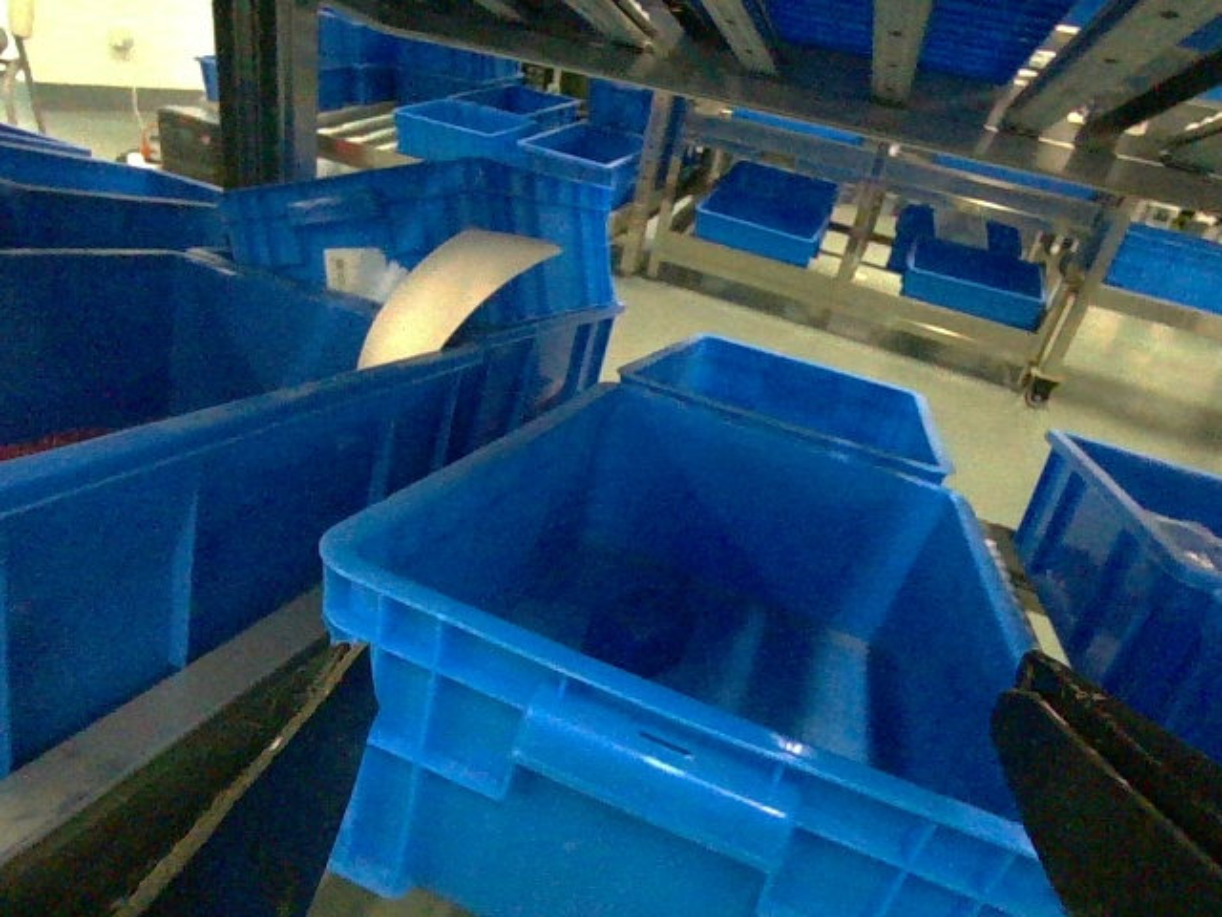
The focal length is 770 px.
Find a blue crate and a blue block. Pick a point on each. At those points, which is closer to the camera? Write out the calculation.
Blue crate: pixel (655, 600), depth ≈ 57.5 cm
Blue block: pixel (871, 421), depth ≈ 102.8 cm
Compare the depths: 57.5 < 102.8
Closer to the camera: blue crate
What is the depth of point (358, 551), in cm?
31.9
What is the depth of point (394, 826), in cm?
33.6
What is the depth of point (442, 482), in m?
0.40
